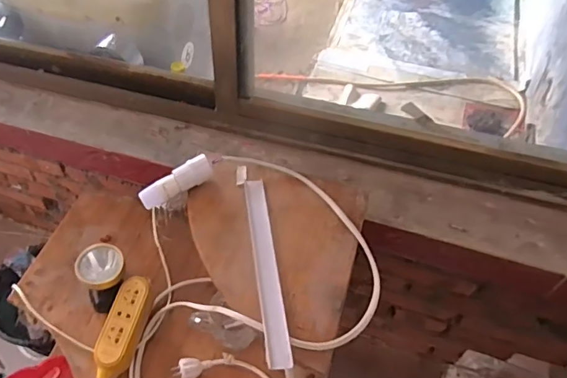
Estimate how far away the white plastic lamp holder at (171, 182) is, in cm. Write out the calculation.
Opposite edges: (143, 206), (211, 162)
Physical size ≈ 12.7 cm
Size in the image = √((211 − 143)² + (206 − 162)²) = 81 px
Focal length ≈ 470 px
Depth = focal length × physical size / size in the image = 470 × 12.7 / 81 = 73.7 cm
